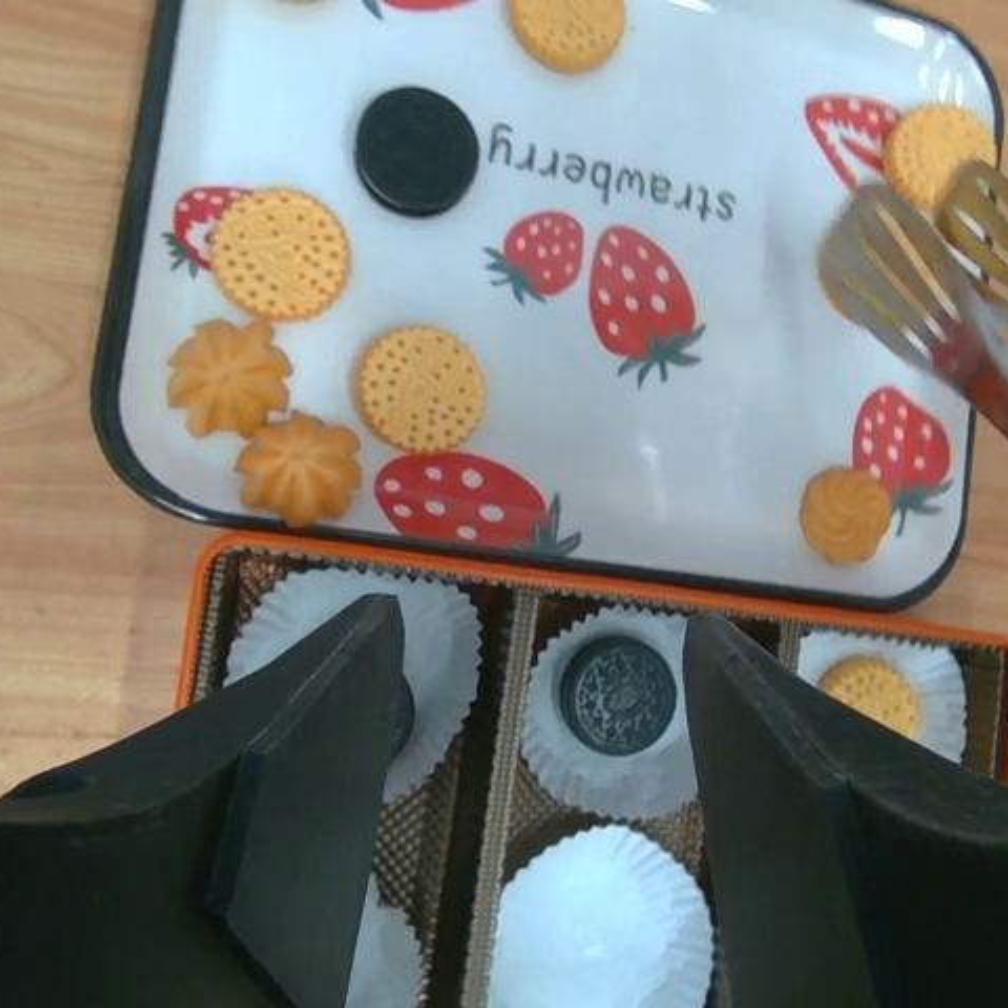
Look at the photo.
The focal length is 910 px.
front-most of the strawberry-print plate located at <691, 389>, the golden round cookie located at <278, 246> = The golden round cookie.
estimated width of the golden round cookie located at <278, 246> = 48 mm.
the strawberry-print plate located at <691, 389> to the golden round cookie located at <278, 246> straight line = 171 mm.
